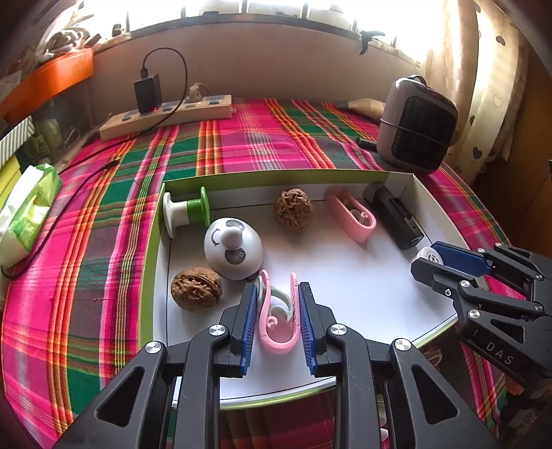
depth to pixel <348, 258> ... 15.4 cm.
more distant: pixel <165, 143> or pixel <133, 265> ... Pixel <165, 143>.
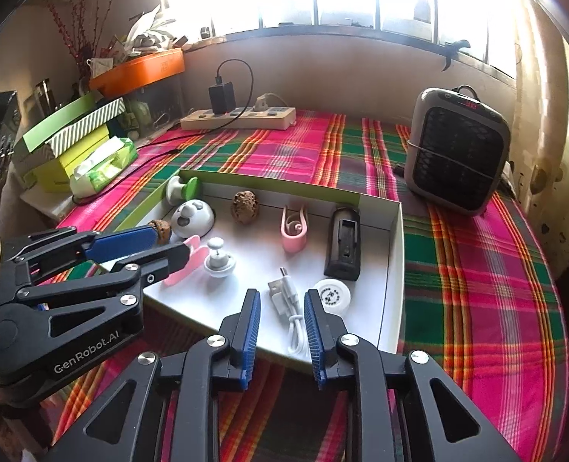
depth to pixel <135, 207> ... 26.3 cm.
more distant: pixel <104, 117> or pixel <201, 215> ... Pixel <104, 117>.
